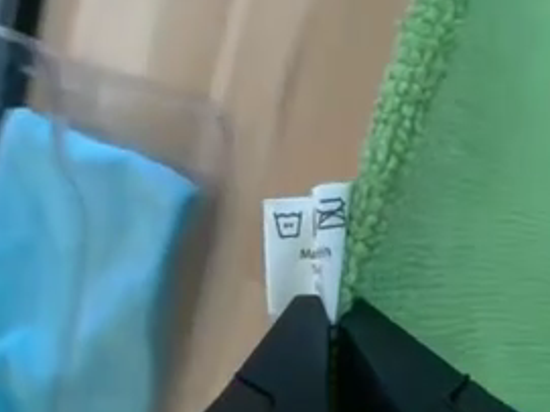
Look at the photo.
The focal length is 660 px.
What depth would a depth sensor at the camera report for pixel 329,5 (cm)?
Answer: Around 28.3 cm
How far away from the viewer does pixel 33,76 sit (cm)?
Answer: Around 39.8 cm
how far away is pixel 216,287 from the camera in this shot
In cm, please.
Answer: Around 31.9 cm
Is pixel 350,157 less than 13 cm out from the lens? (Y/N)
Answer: N
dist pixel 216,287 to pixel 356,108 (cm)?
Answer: Around 11.0 cm
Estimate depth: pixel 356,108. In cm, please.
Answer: Around 27.6 cm
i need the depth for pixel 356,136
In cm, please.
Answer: Around 27.6 cm
